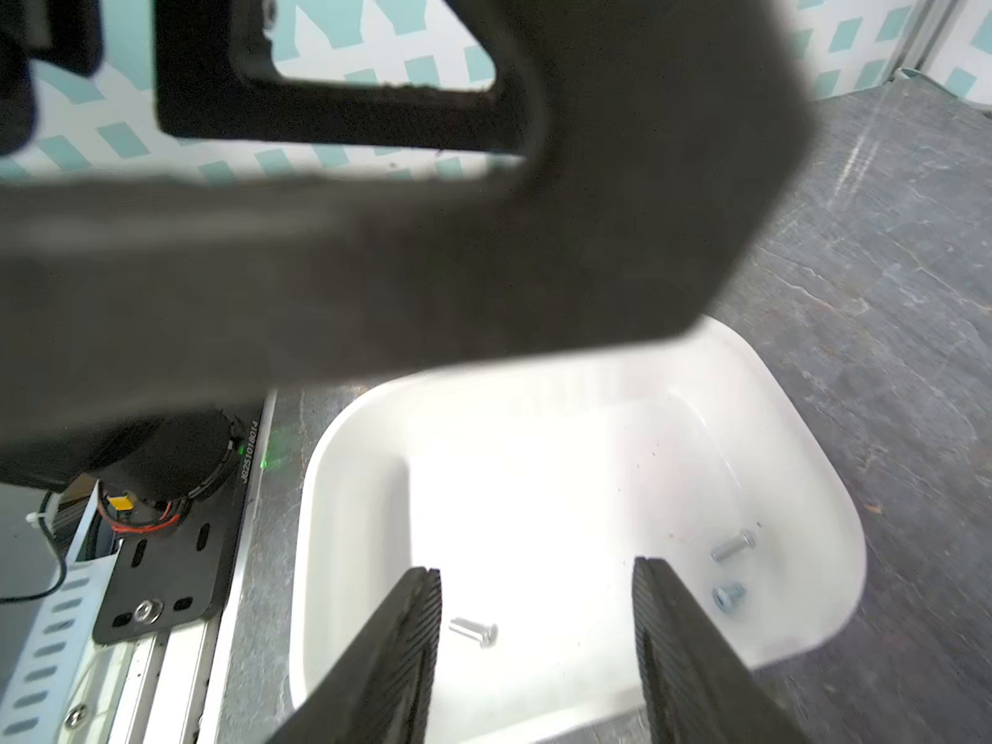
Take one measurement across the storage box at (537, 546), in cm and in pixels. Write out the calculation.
Actual span ~ 25.5 cm
Edge pixels: (292, 595), (844, 487)
Span in pixels = sqrt((844 - 292)**2 + (595 - 487)**2) = 562 px
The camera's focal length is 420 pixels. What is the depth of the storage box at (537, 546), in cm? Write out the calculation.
Depth = focal length * actual span / span in pixels = 420 * 25.5 / 562 = 19.1 cm
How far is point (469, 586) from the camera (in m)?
0.236
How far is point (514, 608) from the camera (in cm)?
22.7
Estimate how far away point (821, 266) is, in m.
0.342
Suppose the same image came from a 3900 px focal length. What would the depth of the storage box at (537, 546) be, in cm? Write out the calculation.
Depth = focal length * actual span / span in pixels = 3900 * 25.5 / 562 = 177.0 cm
